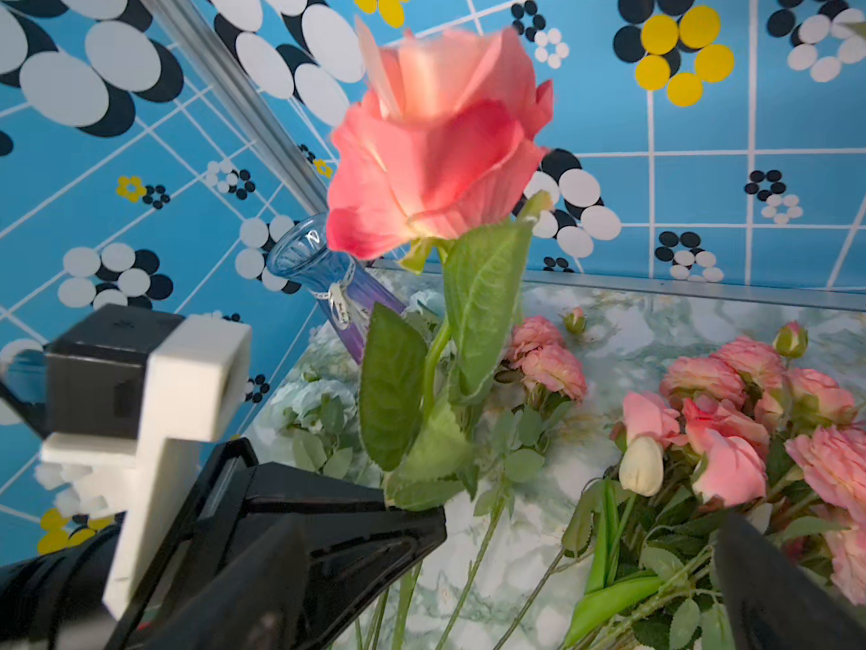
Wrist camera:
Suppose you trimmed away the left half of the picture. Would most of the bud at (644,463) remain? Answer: yes
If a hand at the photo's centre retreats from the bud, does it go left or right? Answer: left
